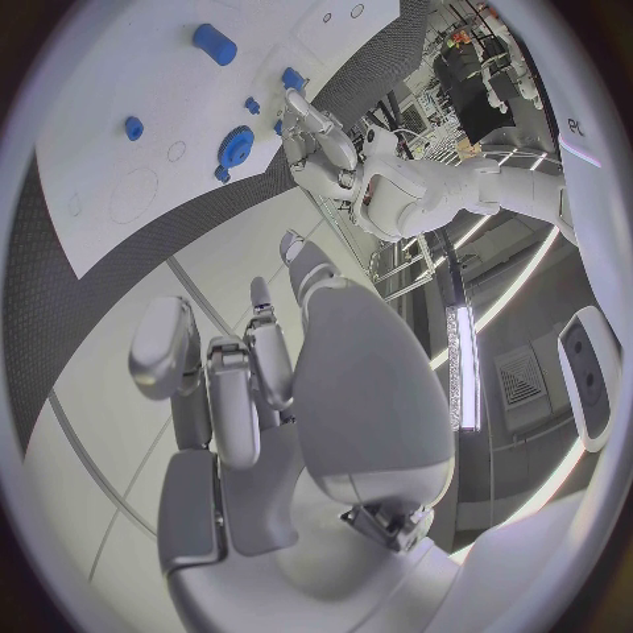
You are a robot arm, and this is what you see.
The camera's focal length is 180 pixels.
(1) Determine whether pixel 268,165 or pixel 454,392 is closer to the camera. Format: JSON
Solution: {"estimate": "pixel 268,165"}
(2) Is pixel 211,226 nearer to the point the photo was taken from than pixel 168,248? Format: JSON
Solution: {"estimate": false}
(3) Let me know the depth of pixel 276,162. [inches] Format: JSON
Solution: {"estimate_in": 15.8}
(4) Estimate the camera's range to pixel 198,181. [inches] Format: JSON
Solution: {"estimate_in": 8.9}
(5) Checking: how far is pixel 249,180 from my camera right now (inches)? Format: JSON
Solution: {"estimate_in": 14.8}
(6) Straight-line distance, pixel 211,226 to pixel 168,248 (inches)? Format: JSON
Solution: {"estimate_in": 5.5}
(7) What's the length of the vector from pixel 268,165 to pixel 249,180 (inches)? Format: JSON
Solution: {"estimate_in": 2.2}
